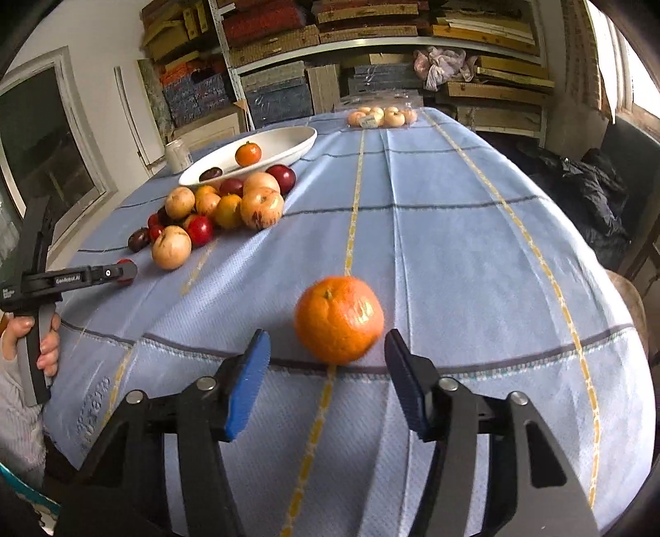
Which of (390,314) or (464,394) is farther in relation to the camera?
(390,314)

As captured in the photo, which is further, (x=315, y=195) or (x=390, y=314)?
(x=315, y=195)

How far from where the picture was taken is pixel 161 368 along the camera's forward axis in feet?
0.49

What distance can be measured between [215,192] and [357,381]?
0.29 meters

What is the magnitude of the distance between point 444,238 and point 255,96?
156.9 centimetres

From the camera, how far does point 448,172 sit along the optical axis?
10.76 inches

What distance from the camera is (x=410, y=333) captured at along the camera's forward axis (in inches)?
5.61

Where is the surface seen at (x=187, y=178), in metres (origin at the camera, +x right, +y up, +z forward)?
(-0.254, 0.172, 0.393)

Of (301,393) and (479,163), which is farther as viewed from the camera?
(479,163)

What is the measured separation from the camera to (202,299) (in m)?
0.19

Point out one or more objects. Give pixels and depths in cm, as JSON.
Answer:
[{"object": "lone orange", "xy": [338, 319], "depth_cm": 11.7}]

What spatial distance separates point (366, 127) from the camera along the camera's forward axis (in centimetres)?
47.3

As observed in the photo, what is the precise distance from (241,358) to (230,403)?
0.93 inches

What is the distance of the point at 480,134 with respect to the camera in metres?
1.08

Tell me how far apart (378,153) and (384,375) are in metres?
0.33

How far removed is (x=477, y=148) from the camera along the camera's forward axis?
317 millimetres

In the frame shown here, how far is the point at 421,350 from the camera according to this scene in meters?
0.13

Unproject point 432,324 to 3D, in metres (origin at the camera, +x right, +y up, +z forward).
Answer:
(0.065, -0.032, 0.143)
